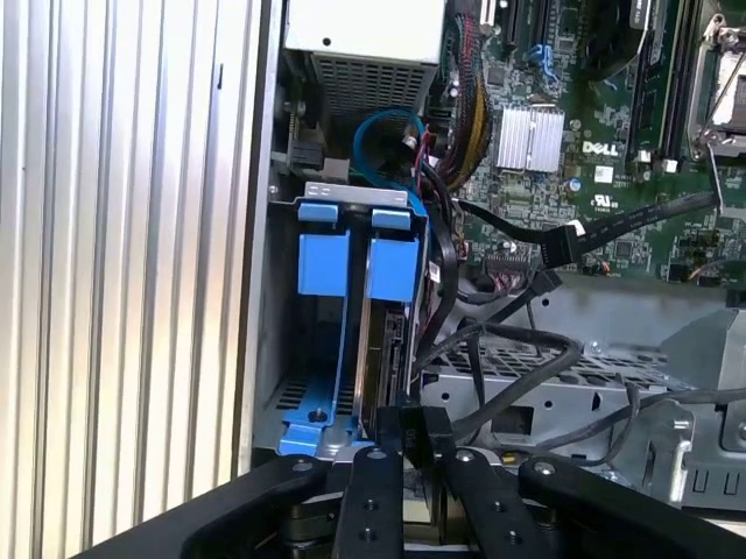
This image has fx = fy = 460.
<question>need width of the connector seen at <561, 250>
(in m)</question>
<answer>~0.013 meters</answer>
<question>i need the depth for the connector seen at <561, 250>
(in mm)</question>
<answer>~163 millimeters</answer>
